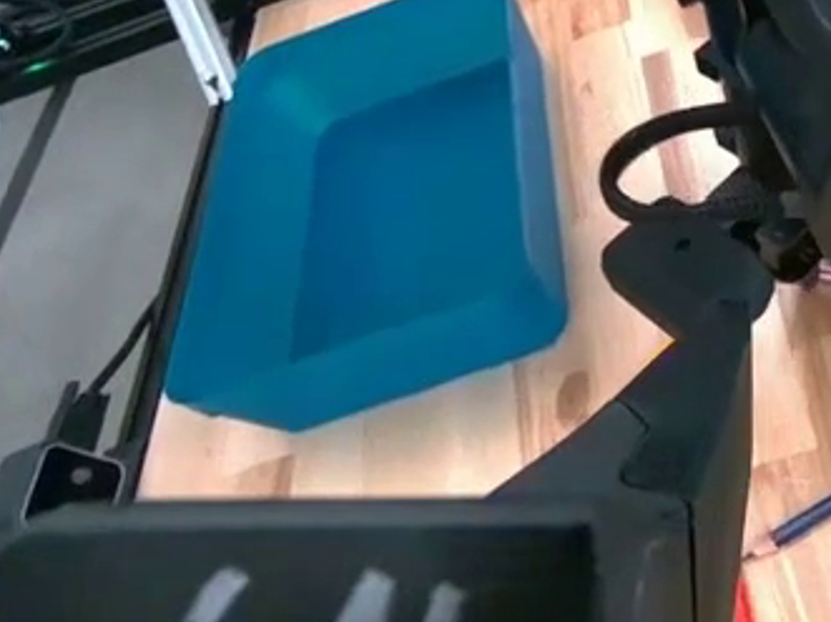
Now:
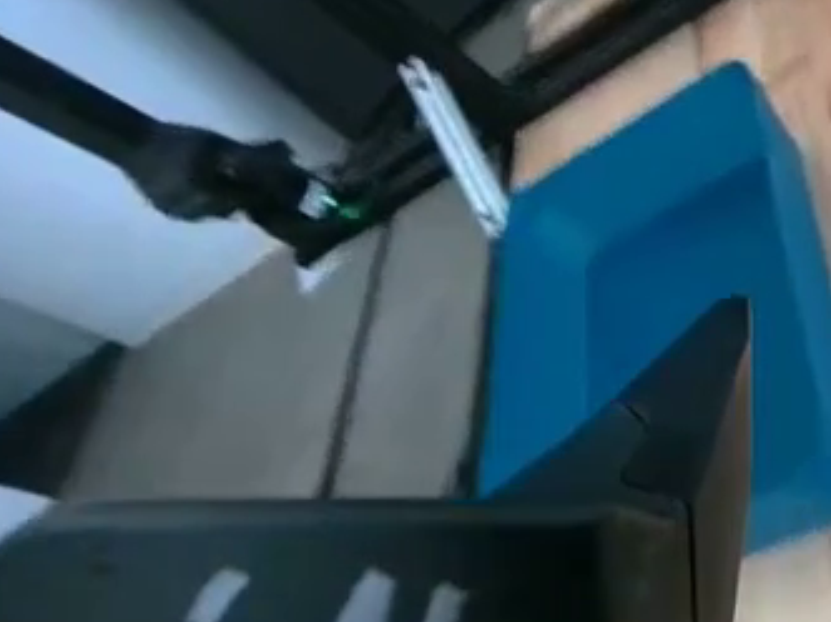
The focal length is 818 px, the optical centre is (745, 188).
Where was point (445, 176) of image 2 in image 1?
[158, 41]
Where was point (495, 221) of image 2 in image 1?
[218, 88]
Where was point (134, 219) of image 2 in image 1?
out of view
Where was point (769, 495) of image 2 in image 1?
[470, 309]
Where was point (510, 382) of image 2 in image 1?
[226, 223]
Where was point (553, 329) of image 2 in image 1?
[275, 188]
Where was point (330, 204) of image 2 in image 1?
[2, 48]
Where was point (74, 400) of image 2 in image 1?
out of view
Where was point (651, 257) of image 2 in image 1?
[386, 137]
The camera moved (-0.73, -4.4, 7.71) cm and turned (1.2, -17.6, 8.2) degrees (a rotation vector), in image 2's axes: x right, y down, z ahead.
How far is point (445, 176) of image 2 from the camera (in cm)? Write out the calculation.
In image 1: (158, 41)
Lens distortion: too large to triangulate
Estimated depth ≈ 74.6 cm
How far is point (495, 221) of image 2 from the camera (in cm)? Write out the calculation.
In image 1: (218, 88)
Lens distortion: small
Corrected for the turn = (218, 88) rotated by (-1.2, 17.6, -8.2) degrees = (517, 167)
Parallax in y = 167 - 221 = -54 px
Pixels from centre = 167 - 188 = -21 px
Depth = (focal length * move down - pixels from centre * move ahead) / parallax = (818 * (-4.4) - (-21) * 7.71) / (-54) = (-3599.2 - (-161.91)) / (-54) = -3437.29 / (-54) = 63.7 cm
